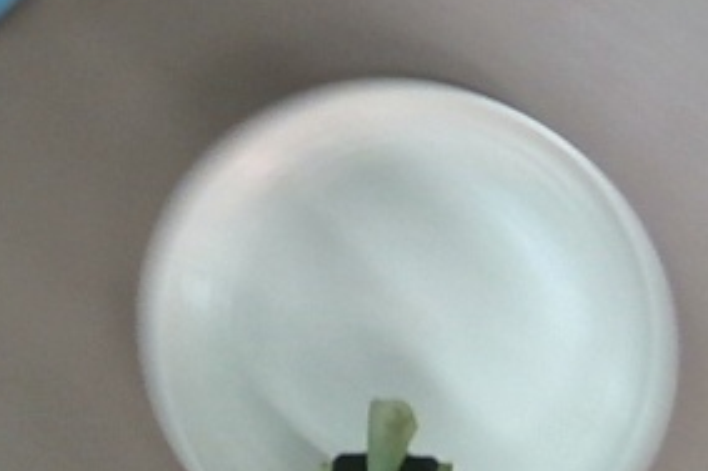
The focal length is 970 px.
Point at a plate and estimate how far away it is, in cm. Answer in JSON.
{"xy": [384, 236], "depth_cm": 37.6}
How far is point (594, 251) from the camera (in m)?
0.36
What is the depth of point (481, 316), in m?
0.38
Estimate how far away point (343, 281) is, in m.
0.38
